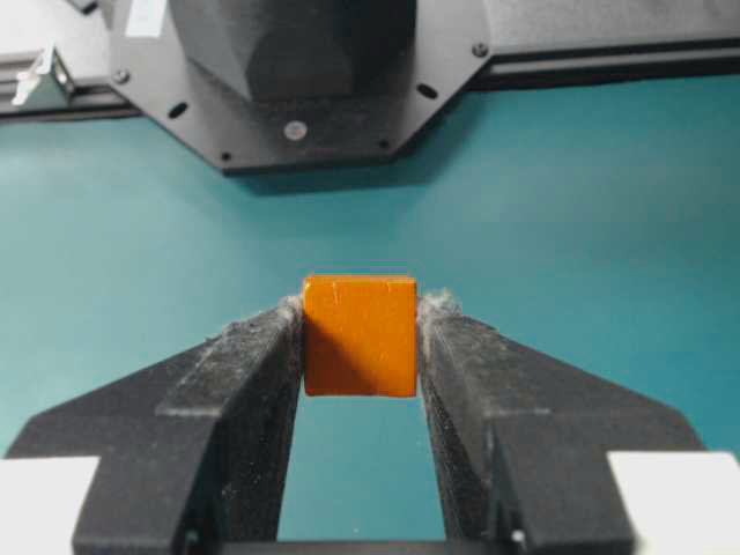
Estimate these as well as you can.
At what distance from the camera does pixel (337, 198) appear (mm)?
381
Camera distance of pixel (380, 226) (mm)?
374
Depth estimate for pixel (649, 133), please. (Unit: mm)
388
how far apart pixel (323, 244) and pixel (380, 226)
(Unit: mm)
30
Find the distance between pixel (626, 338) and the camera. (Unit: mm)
347
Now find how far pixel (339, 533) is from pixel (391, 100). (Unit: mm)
206
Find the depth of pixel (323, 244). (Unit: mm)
371
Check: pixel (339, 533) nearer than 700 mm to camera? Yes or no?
Yes
